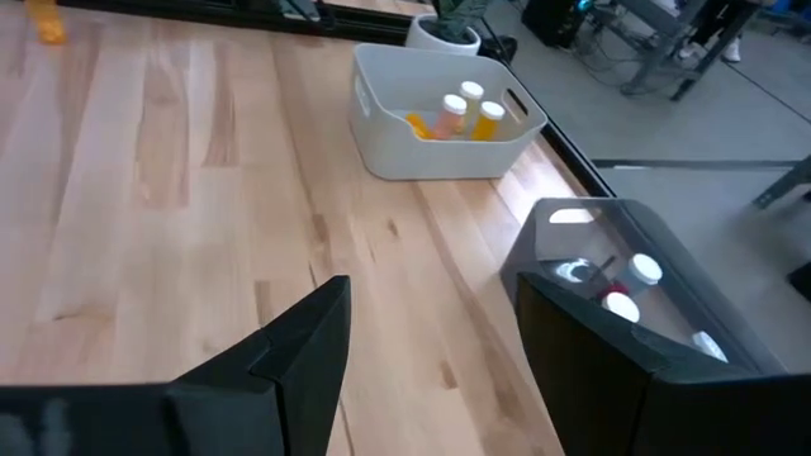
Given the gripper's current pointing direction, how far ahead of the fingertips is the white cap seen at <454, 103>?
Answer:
The fingertips would draw level with the white cap seen at <454, 103> after a forward move of 36.9 cm.
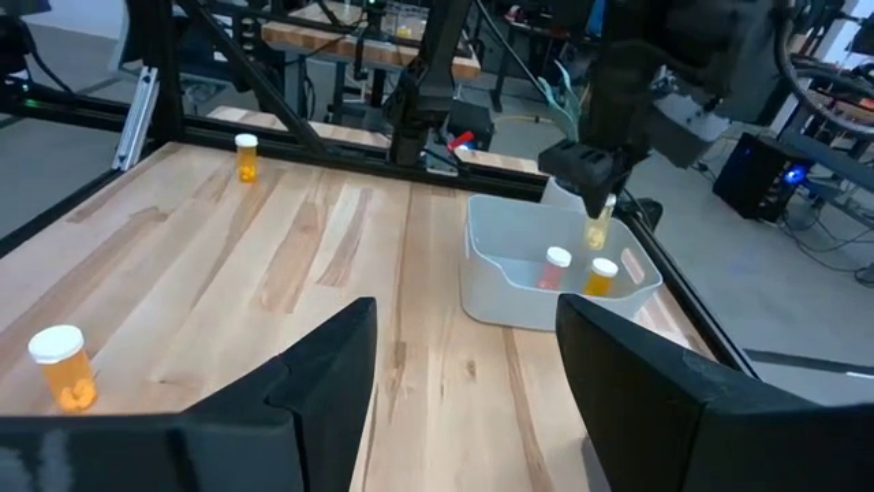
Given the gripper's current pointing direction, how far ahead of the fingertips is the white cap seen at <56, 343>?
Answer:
The fingertips would draw level with the white cap seen at <56, 343> after a forward move of 13.9 cm.
